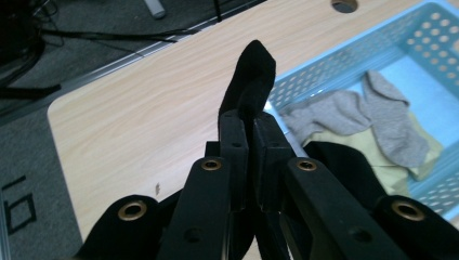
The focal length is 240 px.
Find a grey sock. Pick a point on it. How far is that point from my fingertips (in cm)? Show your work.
Where the fingertips would meet: pixel (250, 134), depth ≈ 11.2 cm
Grey sock: pixel (404, 146), depth ≈ 30.2 cm
Forward = object depth − fingertip depth = 30.2 − 11.2 = 19.0 cm
Right of the fingertips ≈ 21.6 cm
Down from the fingertips ≈ 1.9 cm
Distance = √(forward² + right² + down²) = √(19.0² + 21.6² + 1.9²) = 28.8 cm
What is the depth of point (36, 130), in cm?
108.5
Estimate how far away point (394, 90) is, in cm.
34.4
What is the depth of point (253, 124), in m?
0.11
